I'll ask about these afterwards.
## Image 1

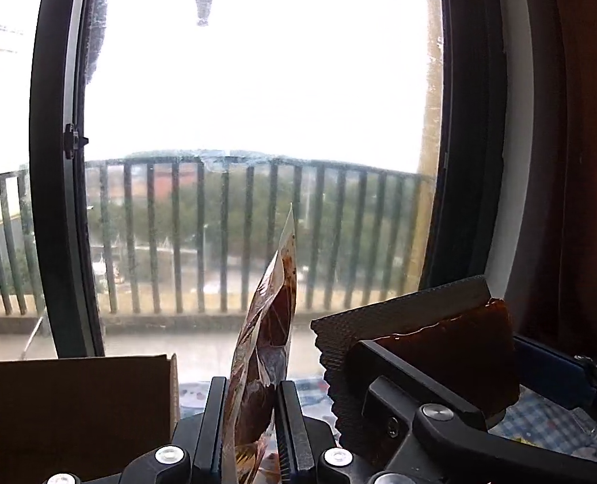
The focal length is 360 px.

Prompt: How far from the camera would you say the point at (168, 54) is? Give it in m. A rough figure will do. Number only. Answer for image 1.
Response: 0.54

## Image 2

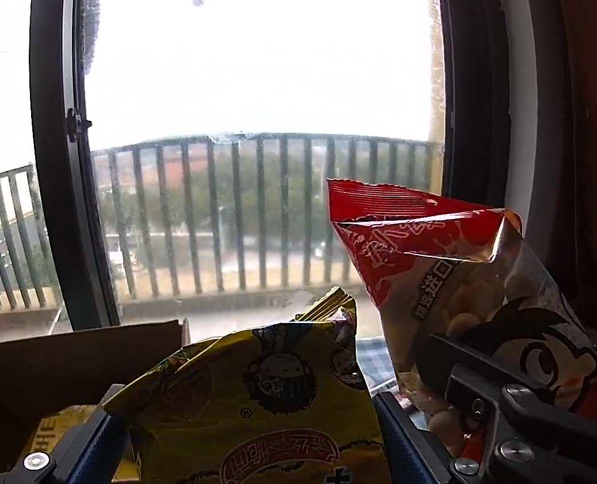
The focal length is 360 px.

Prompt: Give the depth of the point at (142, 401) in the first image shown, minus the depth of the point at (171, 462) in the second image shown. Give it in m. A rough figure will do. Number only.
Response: 0.23

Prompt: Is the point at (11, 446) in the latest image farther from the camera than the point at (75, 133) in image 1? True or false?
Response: False.

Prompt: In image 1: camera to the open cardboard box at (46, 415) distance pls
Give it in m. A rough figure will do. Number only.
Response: 0.27

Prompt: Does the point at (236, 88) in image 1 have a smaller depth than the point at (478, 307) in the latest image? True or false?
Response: False.

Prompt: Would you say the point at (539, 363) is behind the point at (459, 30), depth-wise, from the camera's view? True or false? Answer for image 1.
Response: False.

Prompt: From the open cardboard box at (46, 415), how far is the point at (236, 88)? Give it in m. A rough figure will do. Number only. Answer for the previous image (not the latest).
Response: 0.58

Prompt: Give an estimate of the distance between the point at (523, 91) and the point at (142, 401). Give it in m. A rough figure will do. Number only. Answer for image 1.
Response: 0.83

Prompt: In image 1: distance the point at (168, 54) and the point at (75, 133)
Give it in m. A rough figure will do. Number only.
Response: 0.21

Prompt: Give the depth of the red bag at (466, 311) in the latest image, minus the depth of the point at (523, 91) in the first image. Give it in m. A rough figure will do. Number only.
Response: -0.46

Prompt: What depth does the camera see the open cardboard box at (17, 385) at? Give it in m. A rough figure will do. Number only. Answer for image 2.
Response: 0.27

